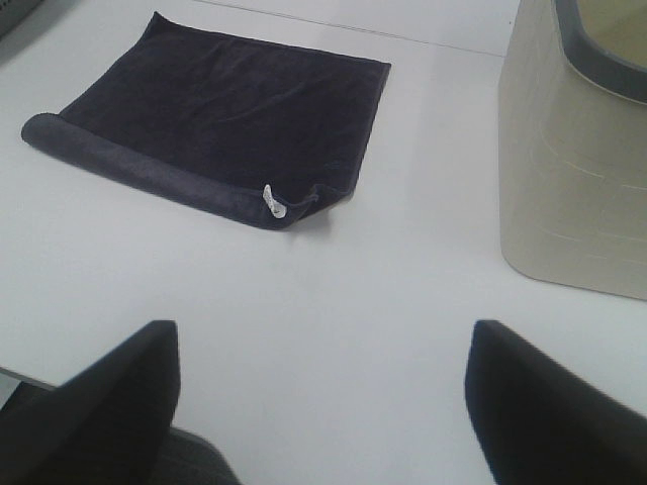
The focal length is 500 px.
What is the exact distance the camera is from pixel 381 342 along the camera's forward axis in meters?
0.40

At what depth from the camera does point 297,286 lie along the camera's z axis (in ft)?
1.42

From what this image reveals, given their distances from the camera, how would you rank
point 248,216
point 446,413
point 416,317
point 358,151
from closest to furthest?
point 446,413, point 416,317, point 248,216, point 358,151

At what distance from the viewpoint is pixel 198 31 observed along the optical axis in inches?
27.22

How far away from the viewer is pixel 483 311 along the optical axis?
0.42 meters

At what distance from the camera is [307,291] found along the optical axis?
429 millimetres

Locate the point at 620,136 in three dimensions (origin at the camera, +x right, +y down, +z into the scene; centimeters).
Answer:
(18.3, -5.5, 31.6)

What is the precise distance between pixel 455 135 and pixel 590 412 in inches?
20.51

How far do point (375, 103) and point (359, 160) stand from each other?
10.4 centimetres

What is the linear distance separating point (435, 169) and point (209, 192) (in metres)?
0.23

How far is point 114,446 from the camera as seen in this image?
86mm

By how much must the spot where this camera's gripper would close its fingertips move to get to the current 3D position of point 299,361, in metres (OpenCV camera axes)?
(-0.019, 0.073, 0.267)

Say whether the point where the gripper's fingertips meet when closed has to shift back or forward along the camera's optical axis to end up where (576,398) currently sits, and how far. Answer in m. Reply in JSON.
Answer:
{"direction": "back", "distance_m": 0.037}

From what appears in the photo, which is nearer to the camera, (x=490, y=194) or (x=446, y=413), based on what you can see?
(x=446, y=413)

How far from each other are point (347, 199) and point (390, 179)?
5.5 centimetres

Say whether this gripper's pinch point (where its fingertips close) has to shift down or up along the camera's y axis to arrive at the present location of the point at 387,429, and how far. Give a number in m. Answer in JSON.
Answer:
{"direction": "down", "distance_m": 0.113}

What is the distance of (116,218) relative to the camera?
47.2 cm

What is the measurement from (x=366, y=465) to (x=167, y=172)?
1.067 feet

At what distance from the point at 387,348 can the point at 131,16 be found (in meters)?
0.59

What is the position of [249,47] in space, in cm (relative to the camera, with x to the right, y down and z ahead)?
(-9.9, -23.4, 67.2)

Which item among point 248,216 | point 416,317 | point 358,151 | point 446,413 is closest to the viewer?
point 446,413

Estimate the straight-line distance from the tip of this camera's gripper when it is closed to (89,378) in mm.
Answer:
52

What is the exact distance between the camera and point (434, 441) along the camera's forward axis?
0.35 metres

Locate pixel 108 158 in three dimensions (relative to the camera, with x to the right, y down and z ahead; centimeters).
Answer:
(-21.4, -6.7, 50.6)

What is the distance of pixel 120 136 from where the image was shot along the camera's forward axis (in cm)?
54.4

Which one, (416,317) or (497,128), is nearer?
(416,317)
